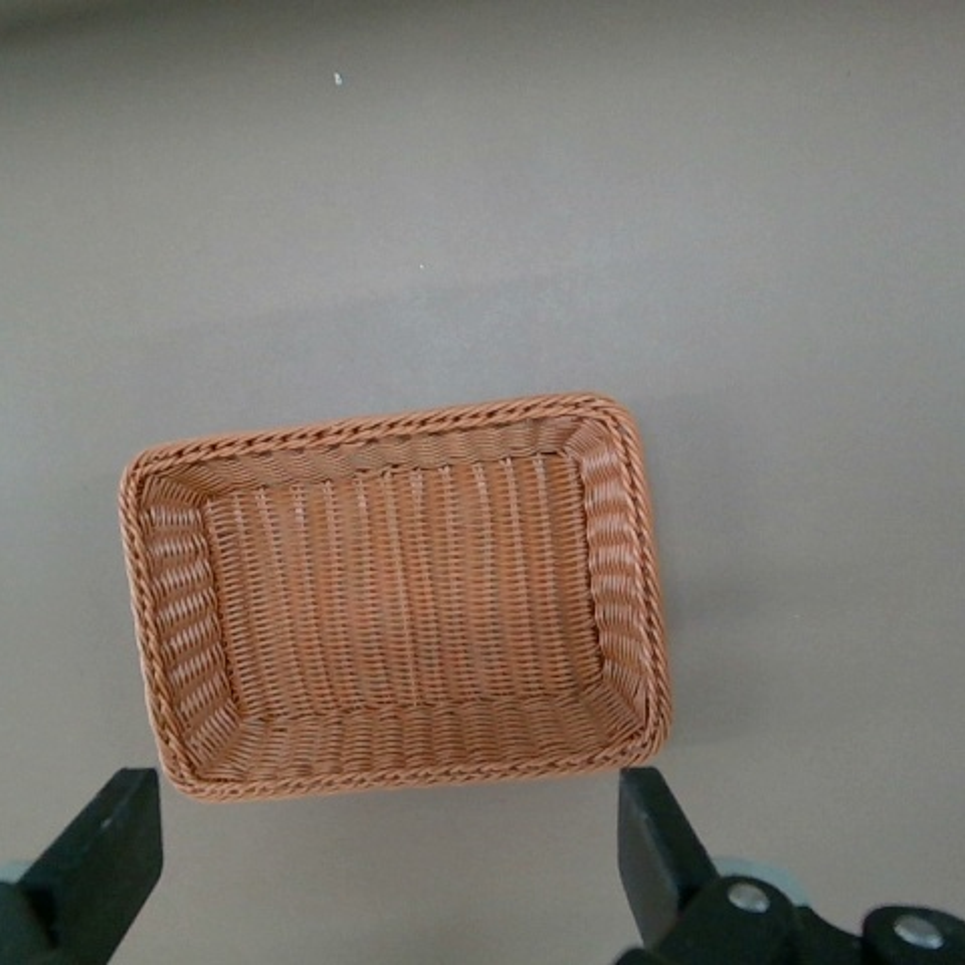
Relative to the gripper, the brown basket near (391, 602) is on the left.
Along where the gripper points, the separation between its tips and the brown basket is 39 centimeters.
